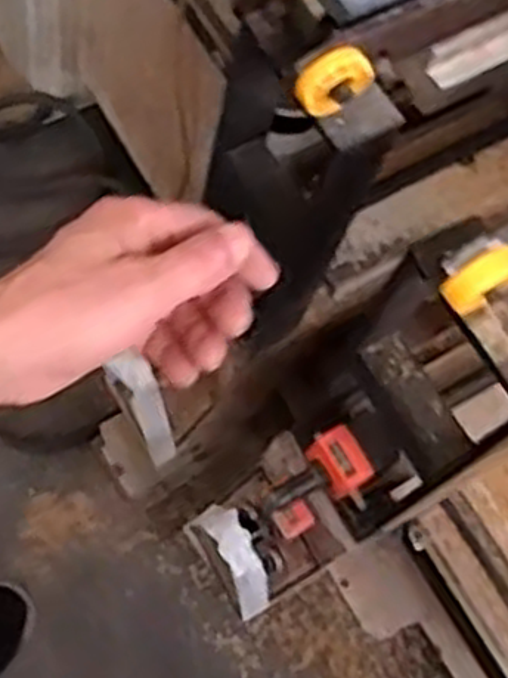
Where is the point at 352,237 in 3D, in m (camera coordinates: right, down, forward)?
(0.103, -0.111, 1.082)

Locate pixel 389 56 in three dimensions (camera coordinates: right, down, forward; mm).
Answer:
(93, -194, 683)

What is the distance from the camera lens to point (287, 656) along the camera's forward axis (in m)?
1.529

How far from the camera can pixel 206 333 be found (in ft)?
1.568

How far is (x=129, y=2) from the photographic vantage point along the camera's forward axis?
1438 millimetres

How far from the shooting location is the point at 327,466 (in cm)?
93.2

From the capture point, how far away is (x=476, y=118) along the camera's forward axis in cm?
116.5

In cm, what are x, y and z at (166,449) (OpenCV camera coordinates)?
(-11.8, 14.1, 134.7)

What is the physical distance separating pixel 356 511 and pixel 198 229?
2.033ft

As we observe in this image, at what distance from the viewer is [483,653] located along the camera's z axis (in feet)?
4.368

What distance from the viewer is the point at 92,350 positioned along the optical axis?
43.2 centimetres

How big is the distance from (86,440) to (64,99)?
0.613 metres

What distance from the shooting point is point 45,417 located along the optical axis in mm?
1568

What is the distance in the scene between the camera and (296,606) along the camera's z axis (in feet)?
5.142
